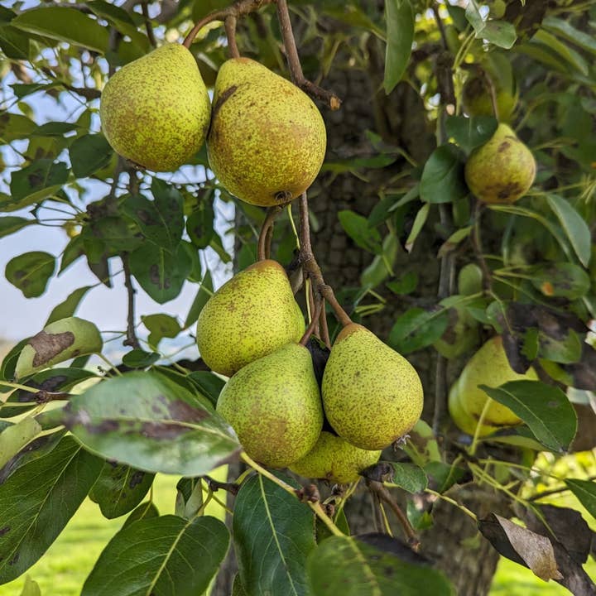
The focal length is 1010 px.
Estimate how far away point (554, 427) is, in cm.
67.3
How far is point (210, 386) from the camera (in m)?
0.660
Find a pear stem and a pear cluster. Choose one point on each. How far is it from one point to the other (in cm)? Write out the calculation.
Pear stem: pixel (314, 265), depth ≈ 58.2 cm
Pear cluster: pixel (291, 384), depth ≈ 53.4 cm
Offset across the image ≈ 6.6 cm
Depth offset = 58.2 - 53.4 = 4.8 cm
Distance = sqrt(offset across the image^2 + depth offset^2) = sqrt(6.6^2 + 4.8^2) = 8.2 cm
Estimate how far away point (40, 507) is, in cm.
57.7
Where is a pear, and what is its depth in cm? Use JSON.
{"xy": [263, 134], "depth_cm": 54.4}
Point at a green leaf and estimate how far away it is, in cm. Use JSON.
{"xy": [151, 425], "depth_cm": 44.8}
